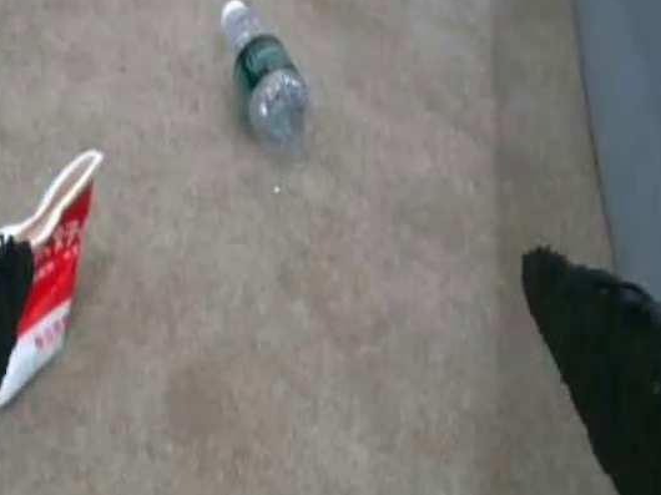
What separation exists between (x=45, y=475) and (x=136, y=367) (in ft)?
0.286

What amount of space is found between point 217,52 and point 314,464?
1.324ft

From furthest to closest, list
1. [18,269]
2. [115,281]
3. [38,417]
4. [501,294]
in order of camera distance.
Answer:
[501,294], [115,281], [38,417], [18,269]

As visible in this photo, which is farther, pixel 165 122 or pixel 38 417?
pixel 165 122

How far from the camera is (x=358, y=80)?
727 mm

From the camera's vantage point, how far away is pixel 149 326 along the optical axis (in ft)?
1.459

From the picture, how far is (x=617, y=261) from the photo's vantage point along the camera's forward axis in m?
0.639

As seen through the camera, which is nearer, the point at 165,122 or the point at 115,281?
the point at 115,281

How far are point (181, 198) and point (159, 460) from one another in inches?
8.00

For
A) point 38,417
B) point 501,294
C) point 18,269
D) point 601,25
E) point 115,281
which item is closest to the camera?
point 18,269

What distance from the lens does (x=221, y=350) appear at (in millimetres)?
451

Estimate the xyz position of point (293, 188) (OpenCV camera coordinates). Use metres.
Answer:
(-0.038, -0.042, 0.584)

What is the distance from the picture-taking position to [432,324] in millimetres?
531

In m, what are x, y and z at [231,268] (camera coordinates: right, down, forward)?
(-0.085, 0.014, 0.502)

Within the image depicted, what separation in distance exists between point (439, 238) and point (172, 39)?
34.1 cm

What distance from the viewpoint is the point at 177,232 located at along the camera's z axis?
50.9 cm

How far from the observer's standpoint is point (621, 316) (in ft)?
0.341

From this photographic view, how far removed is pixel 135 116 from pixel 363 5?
383 mm

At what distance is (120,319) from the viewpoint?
0.440 m

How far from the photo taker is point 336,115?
675 mm

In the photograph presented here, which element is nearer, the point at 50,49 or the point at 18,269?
the point at 18,269

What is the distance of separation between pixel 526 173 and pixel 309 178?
256 millimetres

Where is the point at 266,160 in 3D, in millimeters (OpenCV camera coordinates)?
(-66, -65, 597)
